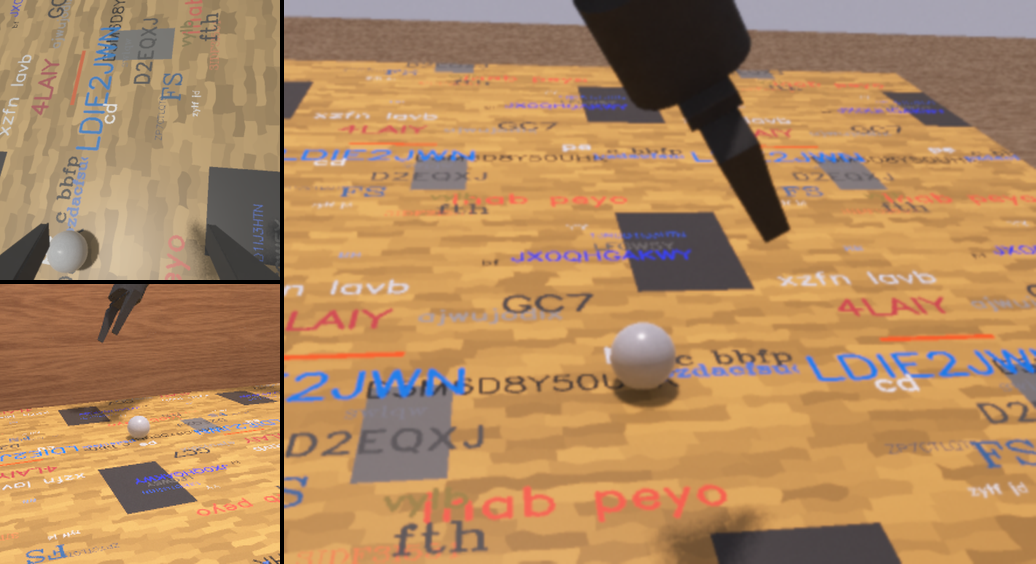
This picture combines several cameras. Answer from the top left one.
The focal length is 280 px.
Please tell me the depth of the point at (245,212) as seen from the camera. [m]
Roughly 0.247 m.
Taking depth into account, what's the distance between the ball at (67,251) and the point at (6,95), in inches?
Straight line: 8.5 in.
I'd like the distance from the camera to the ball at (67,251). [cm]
23.3 cm or so.
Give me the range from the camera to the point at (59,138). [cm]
It's about 31.2 cm away.
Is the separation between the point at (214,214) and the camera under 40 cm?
Yep.
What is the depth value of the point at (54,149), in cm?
Roughly 30.9 cm from the viewpoint.
